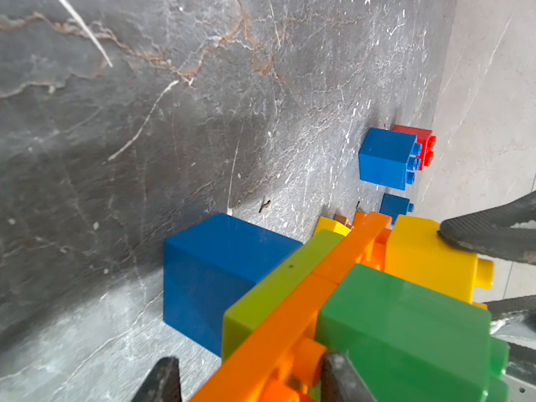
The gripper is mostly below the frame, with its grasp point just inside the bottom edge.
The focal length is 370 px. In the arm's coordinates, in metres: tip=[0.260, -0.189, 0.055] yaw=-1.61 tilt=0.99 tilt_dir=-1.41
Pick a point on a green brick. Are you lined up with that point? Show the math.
Green brick: pixel (258, 302)
Spot straight below the gripper: (132, 314)
Error right in the picture: about 0.006 m
Error up in the picture: about 0.017 m
Picture right, in the arm's axes = (cos(yaw), sin(yaw)) = (cos(-1.61), sin(-1.61)) = (-0.039, -0.999)
Picture up, in the arm's axes = (-sin(yaw), cos(yaw)) = (0.999, -0.039)
Move = error right * picture right + error up * picture up = 0.006 * (-0.039, -0.999) + 0.017 * (0.999, -0.039) = (0.017, -0.007) m
New position = tip + move = (0.260, -0.189) + (0.017, -0.007) = (0.277, -0.196) m
Distance to move = sqrt(0.017^2 + (-0.007)^2) = 0.018 m
Lined up (within 0.02 m)? 0.018 < 0.02, so yes
